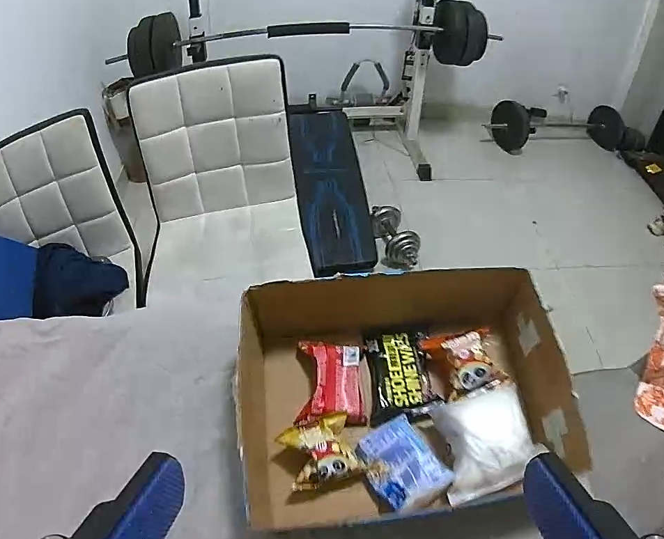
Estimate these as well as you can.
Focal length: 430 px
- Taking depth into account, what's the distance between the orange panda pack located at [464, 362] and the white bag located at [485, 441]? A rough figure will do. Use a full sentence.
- The distance from the orange panda pack located at [464, 362] to the white bag located at [485, 441] is 10cm.
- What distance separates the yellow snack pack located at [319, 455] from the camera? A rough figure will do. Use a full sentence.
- The camera sees the yellow snack pack located at [319, 455] at a depth of 38cm.
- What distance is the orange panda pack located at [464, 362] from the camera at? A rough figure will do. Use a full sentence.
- The picture puts the orange panda pack located at [464, 362] at a depth of 45cm.
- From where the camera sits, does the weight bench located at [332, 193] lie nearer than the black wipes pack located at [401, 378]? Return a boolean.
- False
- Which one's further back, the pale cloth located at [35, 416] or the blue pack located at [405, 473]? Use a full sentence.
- Comparing the blue pack located at [405, 473] and the pale cloth located at [35, 416], the more distant object is the pale cloth.
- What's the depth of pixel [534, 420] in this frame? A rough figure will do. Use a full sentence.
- From the look of it, pixel [534, 420] is 44cm from the camera.
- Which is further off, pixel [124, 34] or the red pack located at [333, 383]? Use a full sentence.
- Of pixel [124, 34] and the red pack located at [333, 383], the more distant from the viewpoint is pixel [124, 34].
